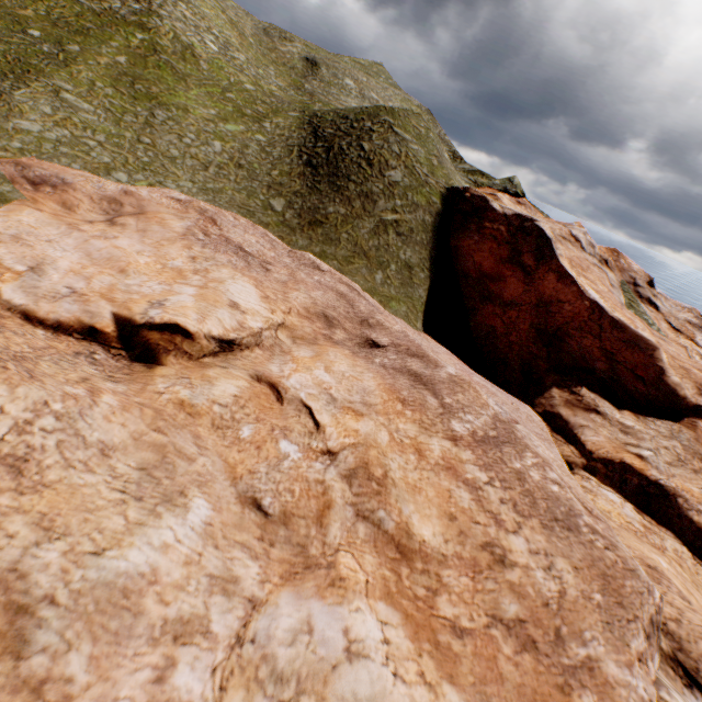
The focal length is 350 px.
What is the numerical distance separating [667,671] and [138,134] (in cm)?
3909

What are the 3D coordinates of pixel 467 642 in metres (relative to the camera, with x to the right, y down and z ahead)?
(3.17, 7.89, 9.52)

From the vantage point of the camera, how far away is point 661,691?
9469 millimetres

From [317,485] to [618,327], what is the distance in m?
24.5

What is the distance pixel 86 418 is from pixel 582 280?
31621 mm

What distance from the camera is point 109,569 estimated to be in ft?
26.8

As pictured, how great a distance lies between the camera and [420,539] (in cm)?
1136

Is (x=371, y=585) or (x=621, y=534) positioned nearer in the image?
(x=371, y=585)

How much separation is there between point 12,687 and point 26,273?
1378 centimetres

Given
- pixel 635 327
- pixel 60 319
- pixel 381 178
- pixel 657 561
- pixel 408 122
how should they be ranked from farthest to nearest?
pixel 408 122 → pixel 381 178 → pixel 635 327 → pixel 657 561 → pixel 60 319

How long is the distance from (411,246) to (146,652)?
92.1ft

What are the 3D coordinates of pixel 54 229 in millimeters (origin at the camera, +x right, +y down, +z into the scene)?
(-14476, -5913, 17125)

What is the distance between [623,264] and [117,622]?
47.9 meters

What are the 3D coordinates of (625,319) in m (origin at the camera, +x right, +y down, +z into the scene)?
(19.39, -2.21, 24.77)

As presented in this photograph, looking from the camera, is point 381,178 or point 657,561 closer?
point 657,561

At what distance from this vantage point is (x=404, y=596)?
10.1 meters

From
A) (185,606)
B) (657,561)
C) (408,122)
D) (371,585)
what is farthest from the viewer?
(408,122)

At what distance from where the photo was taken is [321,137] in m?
31.9

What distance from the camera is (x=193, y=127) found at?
28688 mm

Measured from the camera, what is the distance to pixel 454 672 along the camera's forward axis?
9023 mm

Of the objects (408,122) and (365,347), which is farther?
(408,122)

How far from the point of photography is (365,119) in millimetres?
33250

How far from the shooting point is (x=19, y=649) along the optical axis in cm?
677
